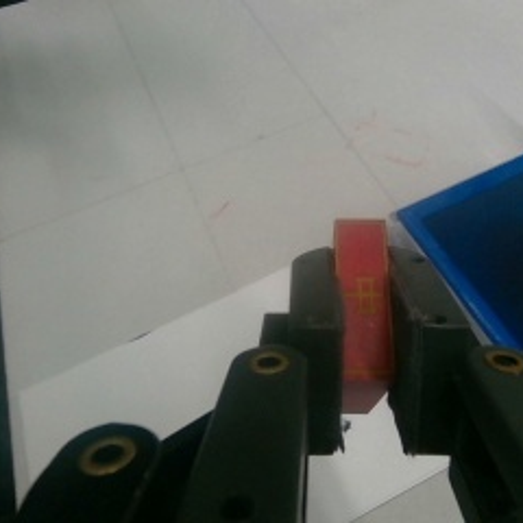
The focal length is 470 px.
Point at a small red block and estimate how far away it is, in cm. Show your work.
Location: (362, 299)
Opposite edges: (359, 220), (371, 409)
Span in pixels = √((371 − 359)² + (409 − 220)²) = 189 px
True span ≈ 4.0 cm
Distance from the camera = focal length × true span ÷ span in pixels = 470 × 4.0 ÷ 189 = 9.9 cm
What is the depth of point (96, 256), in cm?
24.2
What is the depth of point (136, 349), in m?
0.210
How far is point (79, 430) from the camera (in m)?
0.193
